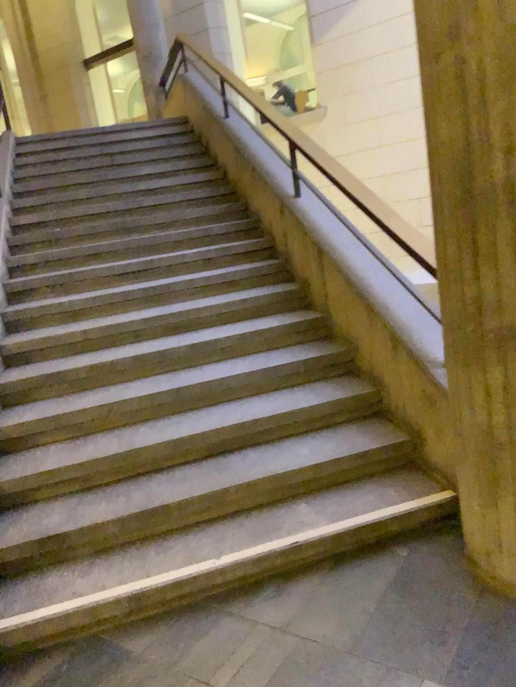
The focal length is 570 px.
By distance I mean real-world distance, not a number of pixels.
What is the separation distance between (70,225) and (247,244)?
4.94ft

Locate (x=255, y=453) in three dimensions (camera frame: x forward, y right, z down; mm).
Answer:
(2812, -7, 581)

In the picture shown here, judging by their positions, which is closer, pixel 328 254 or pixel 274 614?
pixel 274 614

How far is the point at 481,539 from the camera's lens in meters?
2.05

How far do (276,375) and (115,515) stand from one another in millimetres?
1209

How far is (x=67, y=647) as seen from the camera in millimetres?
2111

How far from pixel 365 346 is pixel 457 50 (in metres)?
1.68

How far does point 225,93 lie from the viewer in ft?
15.8

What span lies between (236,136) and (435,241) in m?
3.29

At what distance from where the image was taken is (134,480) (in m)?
2.72

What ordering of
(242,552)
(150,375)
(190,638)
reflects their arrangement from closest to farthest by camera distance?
(190,638) < (242,552) < (150,375)

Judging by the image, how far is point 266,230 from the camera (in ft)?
14.4

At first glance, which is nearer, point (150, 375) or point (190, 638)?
point (190, 638)

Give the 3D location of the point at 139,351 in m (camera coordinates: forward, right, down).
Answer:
(3.42, -0.70, 0.09)

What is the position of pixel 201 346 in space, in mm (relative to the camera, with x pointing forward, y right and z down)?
(3473, -336, 62)

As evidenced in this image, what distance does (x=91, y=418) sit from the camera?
303 cm

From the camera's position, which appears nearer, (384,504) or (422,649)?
(422,649)

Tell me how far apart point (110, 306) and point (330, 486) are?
198 cm

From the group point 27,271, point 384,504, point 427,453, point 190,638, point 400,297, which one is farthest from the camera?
point 27,271

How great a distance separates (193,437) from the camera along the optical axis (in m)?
2.79

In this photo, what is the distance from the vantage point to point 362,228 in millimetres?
2982

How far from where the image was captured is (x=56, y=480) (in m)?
2.67

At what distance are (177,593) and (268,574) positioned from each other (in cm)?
37
